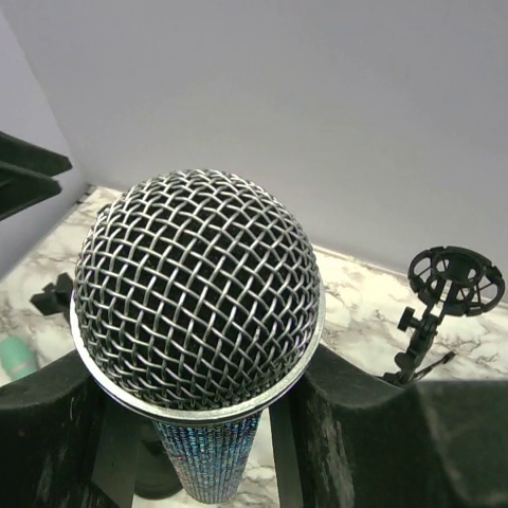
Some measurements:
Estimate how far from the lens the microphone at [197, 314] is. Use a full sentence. Relative to the camera, the microphone at [197, 314] sits at a depth of 7 centimetres.
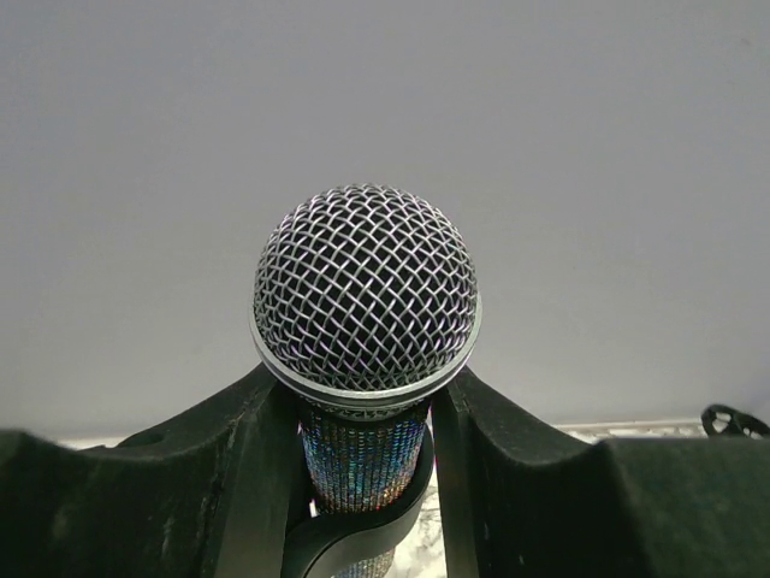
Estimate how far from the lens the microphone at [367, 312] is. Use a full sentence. Relative to the camera, the microphone at [367, 312] sits at a depth of 9 centimetres.
